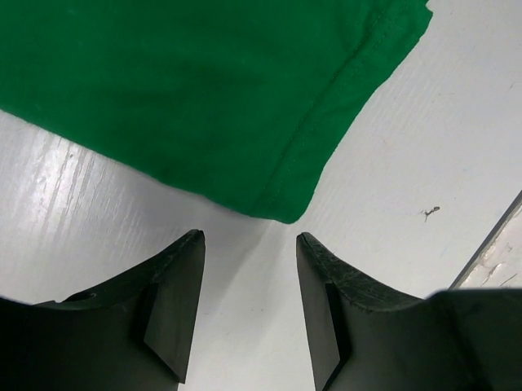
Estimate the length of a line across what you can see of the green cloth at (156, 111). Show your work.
True size ~ 14.2 cm
Endpoints: (6, 111), (359, 111)
Apparent size = 359 - 6 = 353 px
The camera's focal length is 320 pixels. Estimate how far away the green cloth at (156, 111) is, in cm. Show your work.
Depth = focal length * true size / apparent size = 320 * 14.2 / 353 = 12.9 cm
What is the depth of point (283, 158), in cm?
15.3
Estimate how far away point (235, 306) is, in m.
0.190
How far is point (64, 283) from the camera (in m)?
0.149
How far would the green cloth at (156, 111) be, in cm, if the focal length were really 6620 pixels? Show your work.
Depth = focal length * true size / apparent size = 6620 * 14.2 / 353 = 266.3 cm
